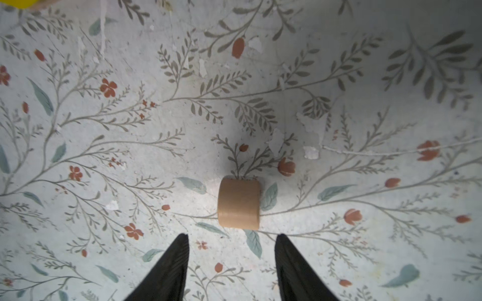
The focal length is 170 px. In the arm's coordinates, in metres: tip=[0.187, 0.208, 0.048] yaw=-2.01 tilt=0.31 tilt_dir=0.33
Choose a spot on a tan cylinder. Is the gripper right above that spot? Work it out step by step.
Tan cylinder: at (238, 203)
Spot straight below the gripper: (238, 215)
Error right in the picture ≈ 0.001 m
Error up in the picture ≈ 0.008 m
Picture right, in the arm's axes = (cos(yaw), sin(yaw)) = (cos(-2.01), sin(-2.01)) = (-0.425, -0.905)
Picture up, in the arm's axes = (-sin(yaw), cos(yaw)) = (0.905, -0.425)
Move = error right · picture right + error up · picture up = 0.001 · (-0.425, -0.905) + 0.008 · (0.905, -0.425) = (0.007, -0.004) m
Target = tip + move = (0.187, 0.208) + (0.007, -0.004) = (0.194, 0.204) m
Distance to move = √(0.007² + (-0.004)²) = 0.008 m
Lined up (within 0.02 m)? 0.008 < 0.02, so yes
